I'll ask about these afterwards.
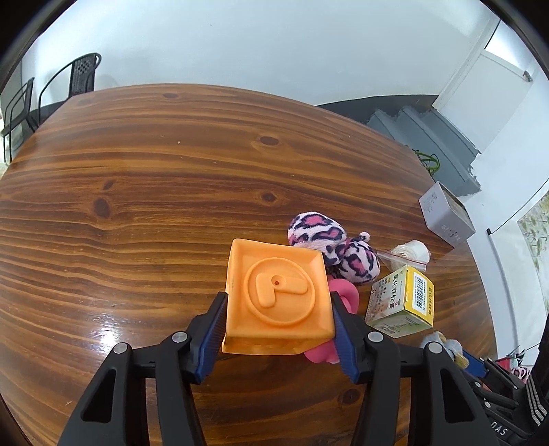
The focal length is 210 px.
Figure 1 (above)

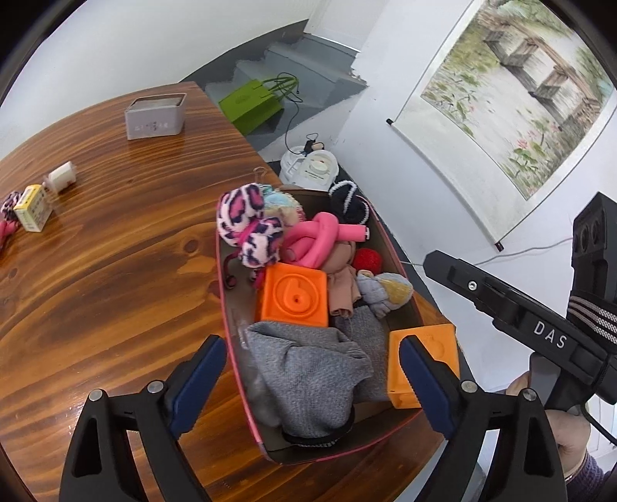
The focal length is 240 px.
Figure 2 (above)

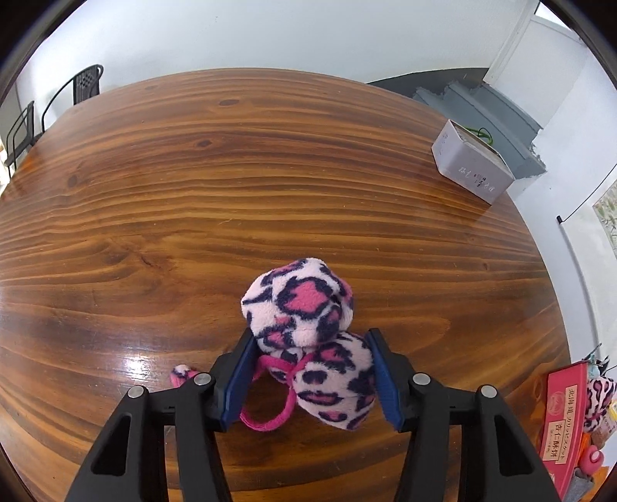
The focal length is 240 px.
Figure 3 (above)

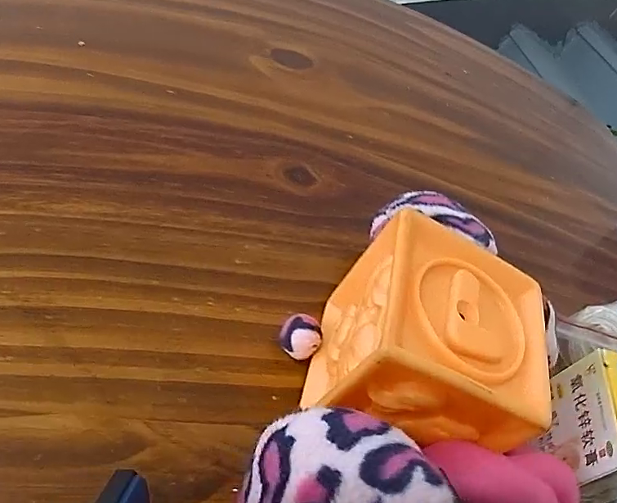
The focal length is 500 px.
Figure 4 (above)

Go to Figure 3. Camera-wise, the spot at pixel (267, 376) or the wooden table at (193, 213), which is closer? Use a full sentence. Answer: Comparing how far the spot at pixel (267, 376) and the wooden table at (193, 213) are from the camera, the nearer is the spot at pixel (267, 376).
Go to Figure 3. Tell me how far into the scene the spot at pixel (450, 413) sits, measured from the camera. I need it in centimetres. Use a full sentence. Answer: The image puts the spot at pixel (450, 413) at a depth of 6.1 cm.
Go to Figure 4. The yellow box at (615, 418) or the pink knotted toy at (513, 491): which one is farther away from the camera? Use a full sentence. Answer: Given the yellow box at (615, 418) and the pink knotted toy at (513, 491), the farther one from the lens is the yellow box.
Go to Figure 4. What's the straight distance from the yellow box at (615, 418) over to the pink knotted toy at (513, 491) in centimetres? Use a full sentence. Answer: The Euclidean distance from the yellow box at (615, 418) to the pink knotted toy at (513, 491) measures 6.2 cm.
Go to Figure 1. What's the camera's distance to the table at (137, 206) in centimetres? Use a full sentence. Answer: The distance from the camera to the table at (137, 206) is 16.4 cm.
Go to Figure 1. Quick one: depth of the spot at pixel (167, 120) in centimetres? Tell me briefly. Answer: The spot at pixel (167, 120) sits 24.1 cm from the camera.
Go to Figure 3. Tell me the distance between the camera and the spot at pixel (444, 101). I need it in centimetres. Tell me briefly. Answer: The spot at pixel (444, 101) sits 119.0 cm from the camera.
